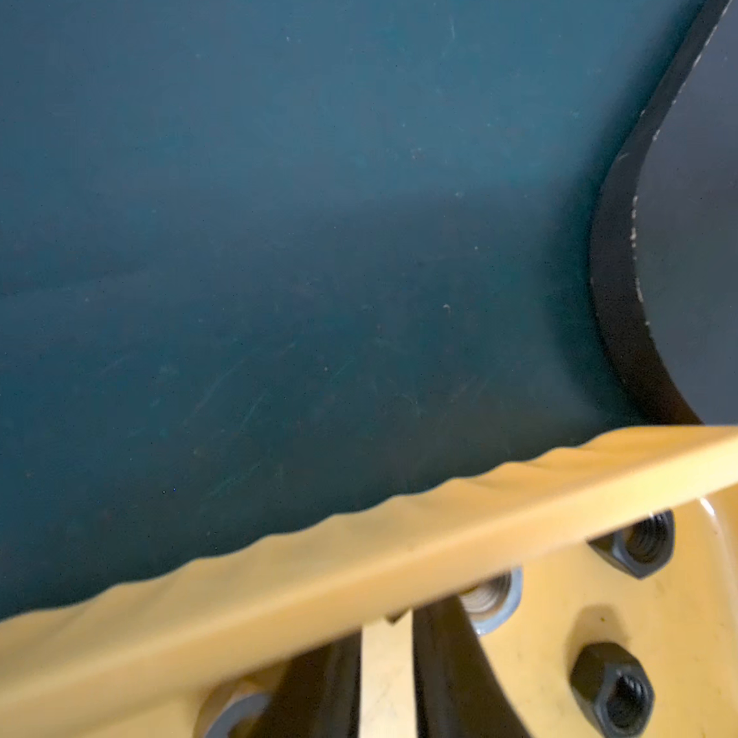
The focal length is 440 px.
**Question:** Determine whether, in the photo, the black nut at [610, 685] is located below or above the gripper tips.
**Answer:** In the photo, the black nut at [610, 685] is below the gripper tips.

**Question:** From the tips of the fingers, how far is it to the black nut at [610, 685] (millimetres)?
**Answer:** The black nut at [610, 685] is 65 millimetres away.

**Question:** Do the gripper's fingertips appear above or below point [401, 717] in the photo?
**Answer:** In the photo, the gripper's fingertips are above point [401, 717].

